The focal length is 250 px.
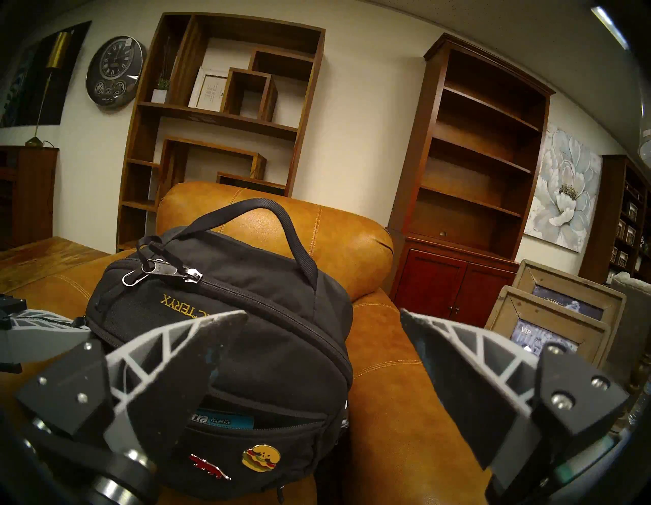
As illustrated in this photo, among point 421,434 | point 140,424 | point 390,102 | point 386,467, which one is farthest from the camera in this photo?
point 390,102

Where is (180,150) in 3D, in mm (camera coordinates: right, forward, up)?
(-982, 1616, 669)

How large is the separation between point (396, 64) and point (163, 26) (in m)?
1.63

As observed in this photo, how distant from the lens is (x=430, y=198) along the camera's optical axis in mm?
1820

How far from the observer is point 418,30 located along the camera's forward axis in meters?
1.57

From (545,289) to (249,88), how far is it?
1.94 metres

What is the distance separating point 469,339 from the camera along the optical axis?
0.08 m

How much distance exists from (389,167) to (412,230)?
50.1 cm

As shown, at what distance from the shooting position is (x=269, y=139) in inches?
67.57

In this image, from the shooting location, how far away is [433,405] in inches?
15.21

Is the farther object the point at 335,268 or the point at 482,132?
the point at 482,132

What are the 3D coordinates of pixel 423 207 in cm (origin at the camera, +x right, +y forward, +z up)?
(76.6, 183.6, 30.3)

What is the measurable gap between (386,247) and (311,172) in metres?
1.09

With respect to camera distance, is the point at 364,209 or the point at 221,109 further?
the point at 364,209

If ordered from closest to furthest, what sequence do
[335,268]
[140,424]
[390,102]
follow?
[140,424]
[335,268]
[390,102]

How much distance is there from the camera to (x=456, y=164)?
5.796 ft

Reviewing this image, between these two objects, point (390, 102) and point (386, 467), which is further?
point (390, 102)

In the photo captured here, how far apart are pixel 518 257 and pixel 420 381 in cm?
215.0

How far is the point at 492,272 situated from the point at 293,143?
5.300 feet

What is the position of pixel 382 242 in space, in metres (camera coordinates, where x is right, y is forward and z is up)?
(0.211, 0.858, 0.016)

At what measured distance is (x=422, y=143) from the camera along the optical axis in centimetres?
150.9

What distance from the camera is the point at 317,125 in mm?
1700

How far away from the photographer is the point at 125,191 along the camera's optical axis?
1.49 metres
